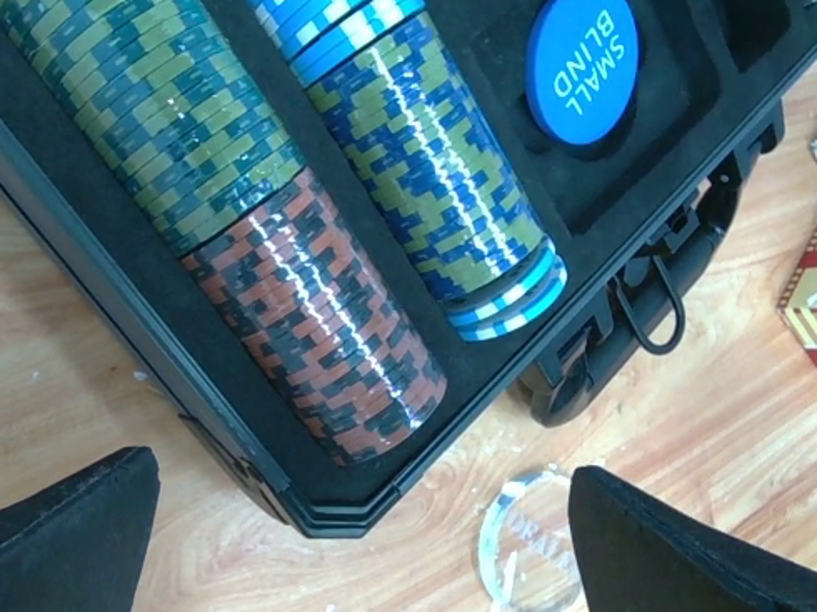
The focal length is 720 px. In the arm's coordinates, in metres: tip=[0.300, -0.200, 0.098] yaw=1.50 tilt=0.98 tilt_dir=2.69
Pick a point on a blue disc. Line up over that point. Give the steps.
Blue disc: pixel (584, 44)
Where the gripper would land: (290, 459)
Gap right in the picture: about 0.101 m
Gap up in the picture: about 0.131 m
Picture right, in the arm's axes = (cos(yaw), sin(yaw)) = (cos(1.50), sin(1.50)) = (0.071, 0.997)
Picture up, in the arm's axes = (-sin(yaw), cos(yaw)) = (-0.997, 0.071)
Move = gap right * picture right + gap up * picture up = 0.101 * (0.071, 0.997) + 0.131 * (-0.997, 0.071) = (-0.123, 0.110) m
Target = tip + move = (0.300, -0.200) + (-0.123, 0.110) = (0.177, -0.090) m
Distance to move = sqrt((-0.123)^2 + 0.110^2) = 0.165 m
Lined up to begin with (within 0.02 m)? 0.165 >= 0.02, so no
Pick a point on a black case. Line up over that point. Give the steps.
Black case: pixel (732, 62)
Where the gripper would land: (290, 459)
Gap right in the picture: about 0.166 m
Gap up in the picture: about 0.138 m
Picture right, in the arm's axes = (cos(yaw), sin(yaw)) = (cos(1.50), sin(1.50)) = (0.071, 0.997)
Picture up, in the arm's axes = (-sin(yaw), cos(yaw)) = (-0.997, 0.071)
Move = gap right * picture right + gap up * picture up = 0.166 * (0.071, 0.997) + 0.138 * (-0.997, 0.071) = (-0.126, 0.175) m
Target = tip + move = (0.300, -0.200) + (-0.126, 0.175) = (0.174, -0.025) m
Distance to move = sqrt((-0.126)^2 + 0.175^2) = 0.216 m
Lined up to begin with (within 0.02 m)? 0.216 >= 0.02, so no
